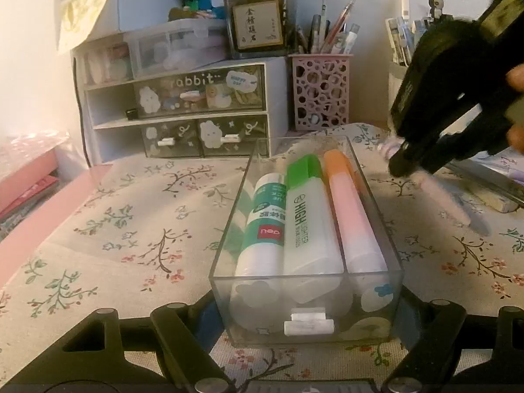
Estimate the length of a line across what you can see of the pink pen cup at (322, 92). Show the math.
Actual size ≈ 6.9 cm
Opposite edges: (291, 92), (349, 92)
Size in the image = 349 − 291 = 58 px
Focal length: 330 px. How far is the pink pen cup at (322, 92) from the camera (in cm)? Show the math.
Depth = focal length × actual size ÷ size in the image = 330 × 6.9 ÷ 58 = 39.3 cm
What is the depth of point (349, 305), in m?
0.12
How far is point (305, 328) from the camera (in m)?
0.12
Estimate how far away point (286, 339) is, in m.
0.13
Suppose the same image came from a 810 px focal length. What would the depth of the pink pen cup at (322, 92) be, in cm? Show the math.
Depth = focal length × actual size ÷ size in the image = 810 × 6.9 ÷ 58 = 96.4 cm
